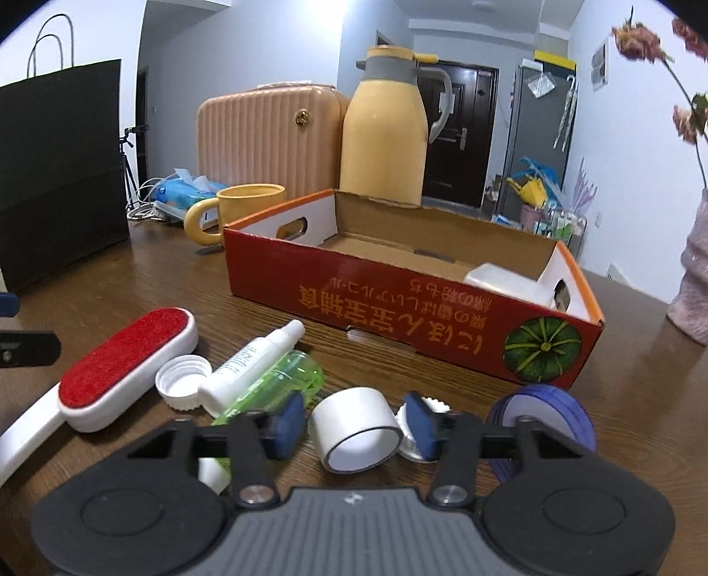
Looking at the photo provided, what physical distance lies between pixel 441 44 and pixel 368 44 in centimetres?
172.9

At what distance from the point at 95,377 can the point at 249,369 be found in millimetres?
110

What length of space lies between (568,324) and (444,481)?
186 millimetres

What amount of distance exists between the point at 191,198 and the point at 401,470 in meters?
0.50

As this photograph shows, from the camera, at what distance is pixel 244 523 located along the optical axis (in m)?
0.05

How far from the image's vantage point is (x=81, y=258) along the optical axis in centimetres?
39.4

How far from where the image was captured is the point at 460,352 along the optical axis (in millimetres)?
242

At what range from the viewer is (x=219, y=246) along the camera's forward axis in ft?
1.43

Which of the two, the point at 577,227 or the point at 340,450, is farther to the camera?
the point at 577,227

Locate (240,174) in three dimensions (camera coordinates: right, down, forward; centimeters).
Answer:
(-21.2, -27.1, 54.5)

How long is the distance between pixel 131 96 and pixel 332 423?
3.12 m

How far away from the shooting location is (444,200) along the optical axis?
14.433 ft

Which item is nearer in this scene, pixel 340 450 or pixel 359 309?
pixel 340 450

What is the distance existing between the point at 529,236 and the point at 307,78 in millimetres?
2835

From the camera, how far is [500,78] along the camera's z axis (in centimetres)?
321.0

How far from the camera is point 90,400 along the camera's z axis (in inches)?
5.90

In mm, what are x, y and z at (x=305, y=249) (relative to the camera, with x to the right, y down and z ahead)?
(-38, -55, 251)

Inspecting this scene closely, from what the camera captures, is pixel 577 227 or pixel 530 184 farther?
pixel 530 184

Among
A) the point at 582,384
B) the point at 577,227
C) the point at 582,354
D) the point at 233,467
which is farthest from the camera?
the point at 577,227

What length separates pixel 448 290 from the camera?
0.722 ft

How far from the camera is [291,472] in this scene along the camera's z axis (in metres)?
0.16

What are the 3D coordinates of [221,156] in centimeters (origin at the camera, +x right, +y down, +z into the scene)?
(-25.6, -31.4, 53.8)

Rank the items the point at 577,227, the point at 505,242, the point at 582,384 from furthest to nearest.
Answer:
the point at 577,227 → the point at 505,242 → the point at 582,384
